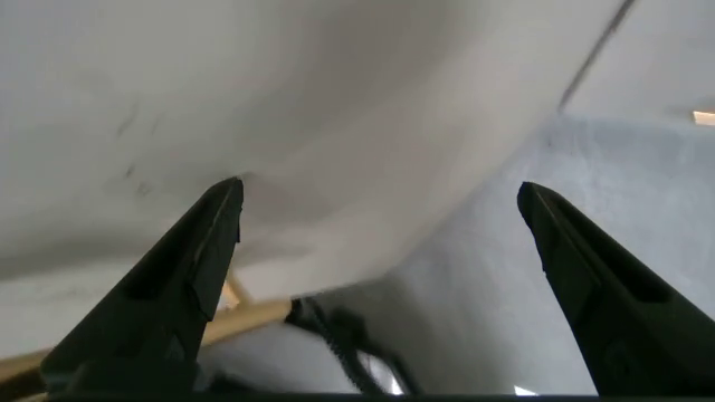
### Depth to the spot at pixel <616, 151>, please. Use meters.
Approximately 0.649m.

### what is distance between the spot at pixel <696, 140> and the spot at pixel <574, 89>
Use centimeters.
Close to 28.9cm.

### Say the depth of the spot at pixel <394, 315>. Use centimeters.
Maybe 71.5cm.

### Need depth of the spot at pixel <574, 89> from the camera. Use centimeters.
52.3cm from the camera.

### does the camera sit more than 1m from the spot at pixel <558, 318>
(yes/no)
no

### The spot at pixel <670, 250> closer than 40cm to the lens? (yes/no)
no

